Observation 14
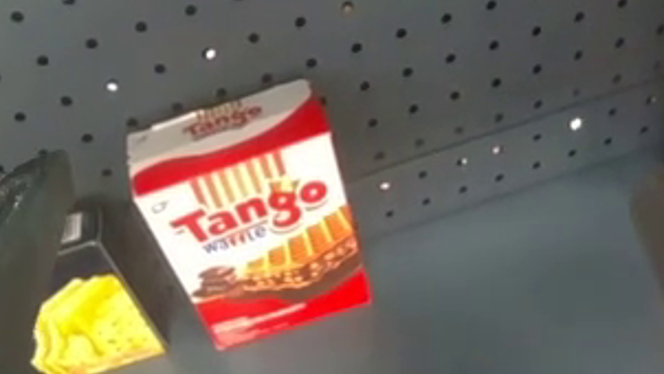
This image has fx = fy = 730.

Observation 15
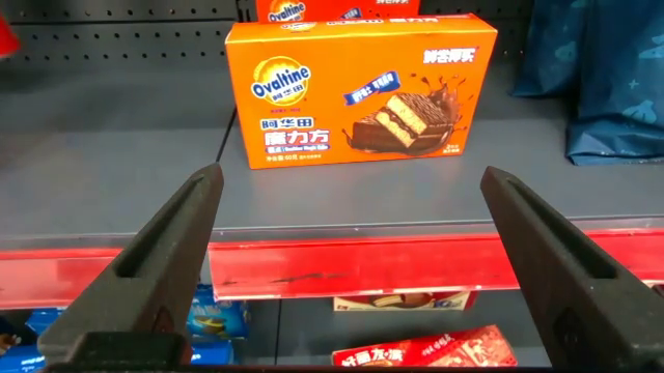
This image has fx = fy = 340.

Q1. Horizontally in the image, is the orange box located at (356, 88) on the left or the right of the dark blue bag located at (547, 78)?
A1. Left.

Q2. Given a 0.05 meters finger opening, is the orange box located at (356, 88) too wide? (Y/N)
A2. Y.

